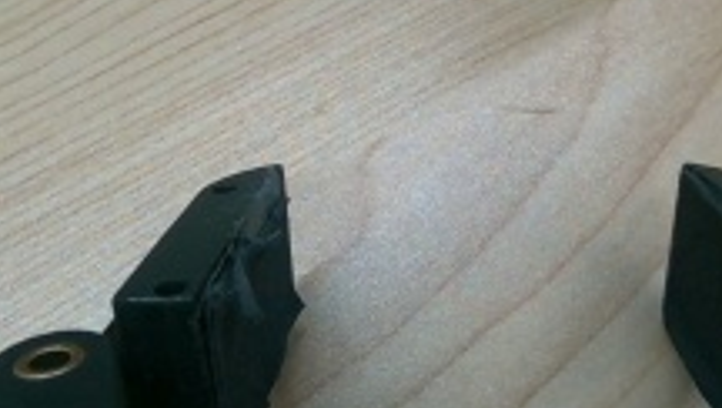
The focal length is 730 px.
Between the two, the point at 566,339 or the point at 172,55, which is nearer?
the point at 566,339

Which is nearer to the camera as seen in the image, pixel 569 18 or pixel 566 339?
pixel 566 339

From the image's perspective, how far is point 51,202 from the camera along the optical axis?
4.77 inches

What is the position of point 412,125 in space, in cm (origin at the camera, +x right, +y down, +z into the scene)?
(0.9, -1.3, 12.3)

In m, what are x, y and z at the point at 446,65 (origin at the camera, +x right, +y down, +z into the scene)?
(0.015, -0.024, 0.129)

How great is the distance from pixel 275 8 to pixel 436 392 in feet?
0.253

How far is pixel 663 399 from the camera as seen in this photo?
0.097 meters

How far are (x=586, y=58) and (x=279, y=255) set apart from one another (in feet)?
0.227

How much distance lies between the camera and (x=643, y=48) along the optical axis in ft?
0.418

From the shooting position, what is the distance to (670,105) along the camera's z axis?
12.1cm

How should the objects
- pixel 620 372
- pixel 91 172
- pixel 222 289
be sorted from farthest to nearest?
pixel 91 172
pixel 620 372
pixel 222 289

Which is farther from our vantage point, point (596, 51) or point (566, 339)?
point (596, 51)

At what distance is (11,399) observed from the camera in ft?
0.216

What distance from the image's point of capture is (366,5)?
0.137 meters

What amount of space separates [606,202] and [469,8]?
0.150 ft

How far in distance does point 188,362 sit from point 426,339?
0.043 metres

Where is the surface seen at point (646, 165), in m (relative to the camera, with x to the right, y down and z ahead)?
(0.047, -0.006, 0.116)

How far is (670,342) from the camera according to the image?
0.101 metres

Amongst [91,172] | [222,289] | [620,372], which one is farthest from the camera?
[91,172]

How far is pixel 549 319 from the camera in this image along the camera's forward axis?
10.5 centimetres

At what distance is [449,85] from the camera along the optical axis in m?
0.126
